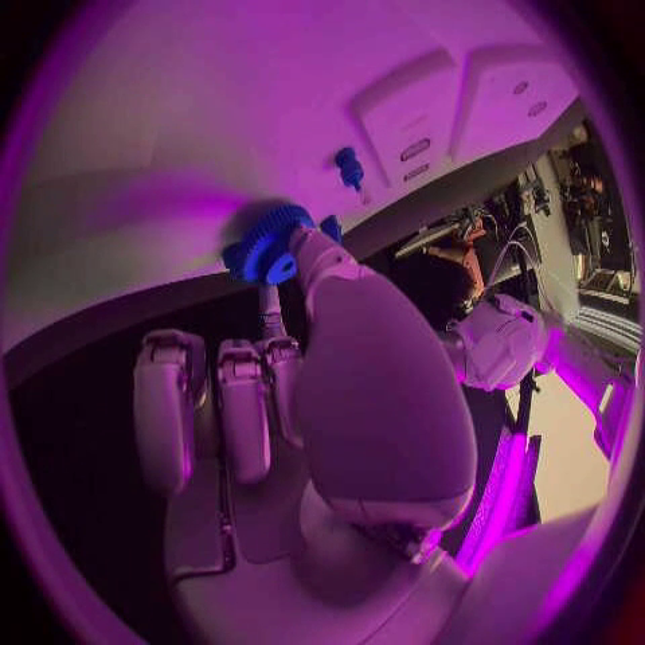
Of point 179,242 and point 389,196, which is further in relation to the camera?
point 389,196

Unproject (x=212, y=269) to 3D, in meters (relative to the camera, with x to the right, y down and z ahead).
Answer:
(-0.101, -0.041, 0.156)

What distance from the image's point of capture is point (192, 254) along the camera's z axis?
0.373 feet

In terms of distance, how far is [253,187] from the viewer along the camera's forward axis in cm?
8.8

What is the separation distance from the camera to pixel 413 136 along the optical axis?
0.080 m

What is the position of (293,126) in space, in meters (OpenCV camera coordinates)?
(-0.010, -0.069, 0.062)

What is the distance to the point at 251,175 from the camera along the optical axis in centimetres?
7.9

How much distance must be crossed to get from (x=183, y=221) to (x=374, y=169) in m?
0.134

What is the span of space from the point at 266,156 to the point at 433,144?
0.380 feet

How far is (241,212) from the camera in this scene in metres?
0.104

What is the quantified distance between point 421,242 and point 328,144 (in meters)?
1.569

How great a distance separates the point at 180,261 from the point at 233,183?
2.80 inches

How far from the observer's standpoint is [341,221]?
0.199 metres

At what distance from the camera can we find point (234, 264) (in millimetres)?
132

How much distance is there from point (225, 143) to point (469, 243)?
5.560 feet

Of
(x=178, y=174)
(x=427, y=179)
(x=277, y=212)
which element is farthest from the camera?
(x=427, y=179)

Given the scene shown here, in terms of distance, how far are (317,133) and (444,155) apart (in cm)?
12.3

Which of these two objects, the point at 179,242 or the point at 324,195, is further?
the point at 324,195

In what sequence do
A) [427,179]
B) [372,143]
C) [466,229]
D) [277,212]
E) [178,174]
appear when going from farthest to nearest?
[466,229] → [427,179] → [277,212] → [372,143] → [178,174]

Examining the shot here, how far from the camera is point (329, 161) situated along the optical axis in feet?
0.314

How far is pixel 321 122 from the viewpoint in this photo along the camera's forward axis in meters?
0.065

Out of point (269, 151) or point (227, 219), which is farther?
point (227, 219)

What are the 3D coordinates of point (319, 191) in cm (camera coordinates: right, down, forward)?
(0.1, -7.8, 12.3)
